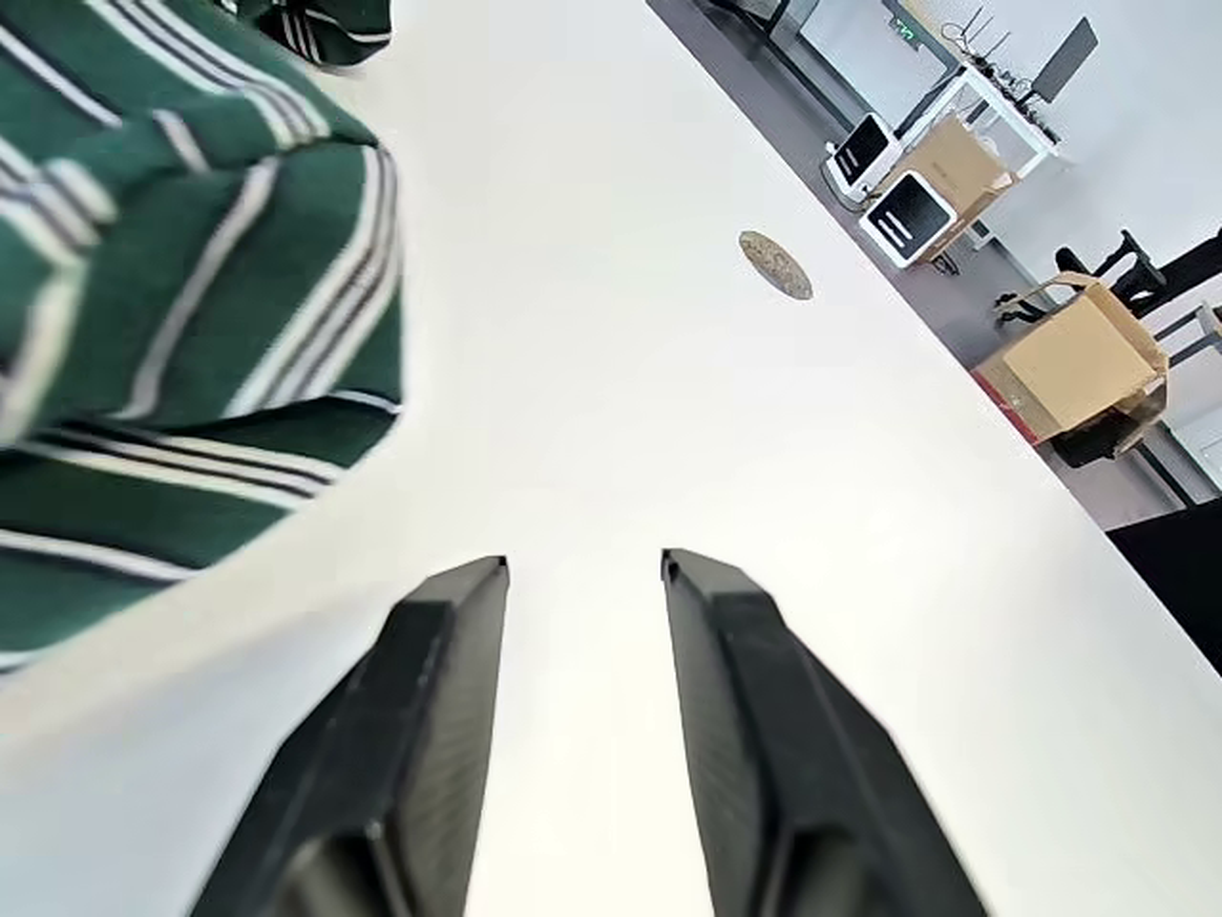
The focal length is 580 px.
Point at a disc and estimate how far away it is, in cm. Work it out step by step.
Pixel: (778, 262)
Opposite edges: (742, 231), (809, 299)
Size in pixels = √((809 - 742)² + (299 - 231)²) = 95 px
Actual size ≈ 5.9 cm
Distance from the camera = focal length × actual size / size in pixels = 580 × 5.9 / 95 = 36.0 cm
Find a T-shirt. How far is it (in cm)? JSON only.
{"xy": [170, 323], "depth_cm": 8.9}
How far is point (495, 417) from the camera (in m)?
0.193
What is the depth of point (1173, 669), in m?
0.362
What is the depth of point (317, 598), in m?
0.136
